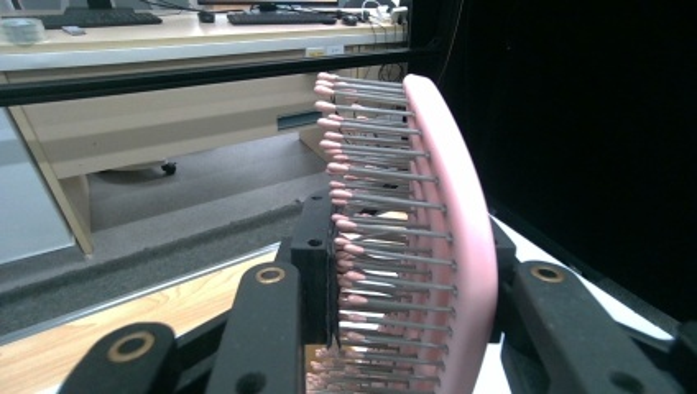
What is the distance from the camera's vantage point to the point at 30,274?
124.6 cm

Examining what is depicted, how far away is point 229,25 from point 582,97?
1.270 m

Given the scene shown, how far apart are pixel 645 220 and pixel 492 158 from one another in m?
0.607

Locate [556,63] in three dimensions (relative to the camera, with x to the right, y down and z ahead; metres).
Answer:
(0.688, -0.446, 1.175)

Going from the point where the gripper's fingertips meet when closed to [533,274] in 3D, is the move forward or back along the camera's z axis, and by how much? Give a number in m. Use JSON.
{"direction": "back", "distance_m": 0.045}

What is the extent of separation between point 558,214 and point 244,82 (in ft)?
4.214

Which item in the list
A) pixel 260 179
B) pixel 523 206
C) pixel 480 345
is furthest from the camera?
pixel 260 179

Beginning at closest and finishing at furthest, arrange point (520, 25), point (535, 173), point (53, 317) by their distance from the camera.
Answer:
1. point (53, 317)
2. point (520, 25)
3. point (535, 173)

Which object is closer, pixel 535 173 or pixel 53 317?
pixel 53 317

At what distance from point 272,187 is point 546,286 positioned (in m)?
1.766

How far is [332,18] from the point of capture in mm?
1509

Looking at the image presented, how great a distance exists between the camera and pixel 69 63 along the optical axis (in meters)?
1.009

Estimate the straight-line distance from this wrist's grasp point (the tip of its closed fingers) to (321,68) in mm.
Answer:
1081

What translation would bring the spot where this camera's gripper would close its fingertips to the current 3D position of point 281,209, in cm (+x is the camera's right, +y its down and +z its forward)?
(-31.8, 4.8, 152.9)

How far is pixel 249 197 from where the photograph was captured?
5.576 feet

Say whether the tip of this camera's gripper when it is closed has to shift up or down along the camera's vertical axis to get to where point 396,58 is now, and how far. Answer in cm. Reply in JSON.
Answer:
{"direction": "up", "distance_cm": 49.2}

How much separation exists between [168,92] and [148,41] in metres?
0.172

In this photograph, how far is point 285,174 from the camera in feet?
6.178

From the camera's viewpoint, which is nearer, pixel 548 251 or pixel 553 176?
pixel 553 176

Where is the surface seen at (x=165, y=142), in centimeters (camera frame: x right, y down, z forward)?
(-67.6, -20.3, 130.5)

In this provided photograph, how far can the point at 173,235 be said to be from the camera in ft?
4.789

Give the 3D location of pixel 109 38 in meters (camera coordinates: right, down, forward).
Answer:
(-0.733, -0.486, 1.081)

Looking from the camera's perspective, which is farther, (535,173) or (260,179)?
(260,179)

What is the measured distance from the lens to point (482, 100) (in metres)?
1.512

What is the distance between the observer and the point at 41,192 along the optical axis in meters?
1.138

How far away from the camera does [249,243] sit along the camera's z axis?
4.739ft

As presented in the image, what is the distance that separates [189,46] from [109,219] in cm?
86.1
